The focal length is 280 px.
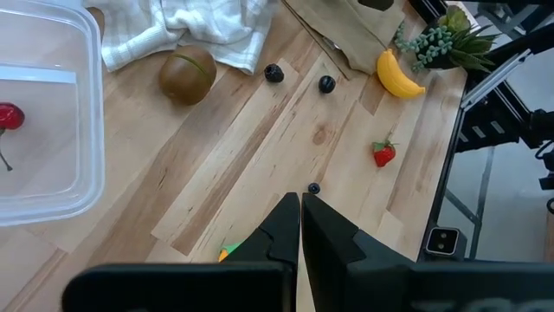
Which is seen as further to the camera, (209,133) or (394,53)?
(394,53)

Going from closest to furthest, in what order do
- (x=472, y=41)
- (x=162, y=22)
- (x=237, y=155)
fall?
(x=162, y=22)
(x=237, y=155)
(x=472, y=41)

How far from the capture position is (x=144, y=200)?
0.927 feet

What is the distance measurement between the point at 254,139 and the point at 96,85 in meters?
0.180

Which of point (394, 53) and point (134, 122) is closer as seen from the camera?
point (134, 122)

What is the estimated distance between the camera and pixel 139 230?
276mm

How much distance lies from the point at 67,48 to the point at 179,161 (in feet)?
0.508

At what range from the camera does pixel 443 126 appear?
56.4 cm

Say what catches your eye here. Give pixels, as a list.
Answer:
- red cherry (7,117)

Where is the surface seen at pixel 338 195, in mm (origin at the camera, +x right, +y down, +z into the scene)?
(86, 53, 402)

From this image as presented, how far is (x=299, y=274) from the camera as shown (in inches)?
14.23

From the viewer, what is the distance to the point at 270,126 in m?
0.370

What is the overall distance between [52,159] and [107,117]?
0.061 metres

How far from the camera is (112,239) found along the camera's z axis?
0.864ft

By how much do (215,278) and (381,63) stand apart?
1.650ft

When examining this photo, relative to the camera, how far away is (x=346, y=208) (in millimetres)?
405

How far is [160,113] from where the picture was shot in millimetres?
306

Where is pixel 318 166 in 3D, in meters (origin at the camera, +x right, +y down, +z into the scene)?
(0.055, 0.012, 0.394)
